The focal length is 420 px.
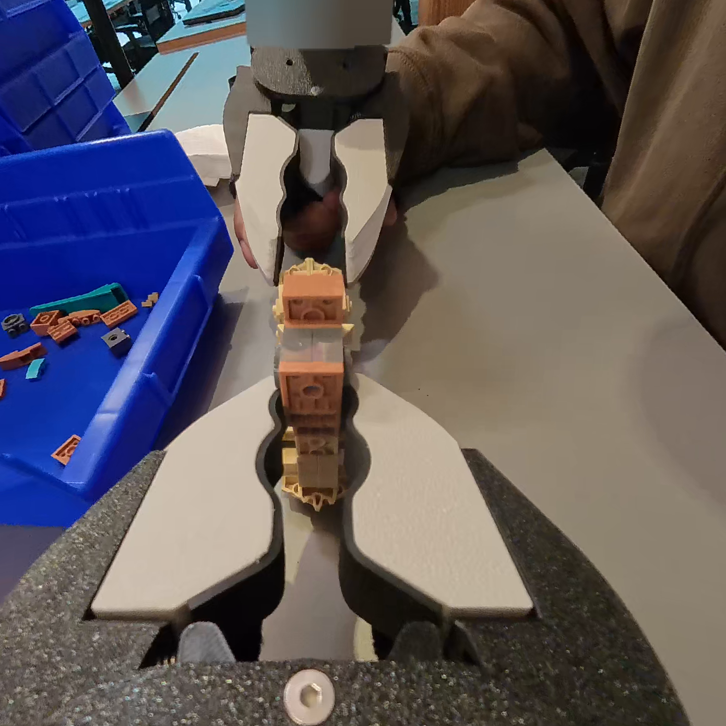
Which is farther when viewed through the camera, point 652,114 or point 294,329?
point 652,114

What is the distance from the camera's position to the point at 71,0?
11.981 feet

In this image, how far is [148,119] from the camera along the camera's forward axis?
0.942 metres

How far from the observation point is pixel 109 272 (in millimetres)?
302

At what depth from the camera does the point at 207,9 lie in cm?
166.9

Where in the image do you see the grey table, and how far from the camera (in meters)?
[518, 371], 0.230 meters

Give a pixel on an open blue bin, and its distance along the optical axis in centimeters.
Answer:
[30,214], 27.6 centimeters

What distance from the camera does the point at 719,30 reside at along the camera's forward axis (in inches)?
9.32

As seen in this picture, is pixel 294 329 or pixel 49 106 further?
pixel 49 106

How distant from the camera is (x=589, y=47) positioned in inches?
13.53

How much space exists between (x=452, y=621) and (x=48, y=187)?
33.7cm

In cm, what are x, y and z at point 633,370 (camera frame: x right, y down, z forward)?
(13.0, 0.6, 22.4)

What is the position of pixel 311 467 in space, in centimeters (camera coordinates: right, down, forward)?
(-1.8, 3.7, 13.8)

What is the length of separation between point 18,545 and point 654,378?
318mm

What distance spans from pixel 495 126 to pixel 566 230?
4.16 inches

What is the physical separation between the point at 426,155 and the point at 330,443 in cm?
29.9

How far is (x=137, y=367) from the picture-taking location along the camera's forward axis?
0.183 m

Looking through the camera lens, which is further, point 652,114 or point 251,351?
point 652,114

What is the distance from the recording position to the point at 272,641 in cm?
14.4
